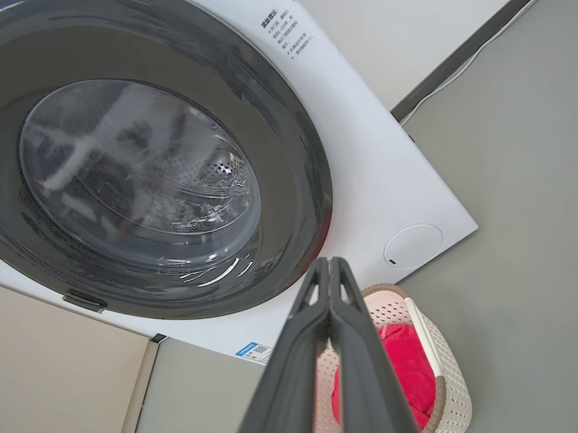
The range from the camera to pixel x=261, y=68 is 342 millimetres.
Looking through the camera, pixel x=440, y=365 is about 331 millimetres away.
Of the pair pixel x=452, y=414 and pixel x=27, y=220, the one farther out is pixel x=27, y=220.
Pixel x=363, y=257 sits 575 millimetres from the camera.
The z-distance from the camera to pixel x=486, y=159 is 640 millimetres.
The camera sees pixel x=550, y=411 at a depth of 323 millimetres.
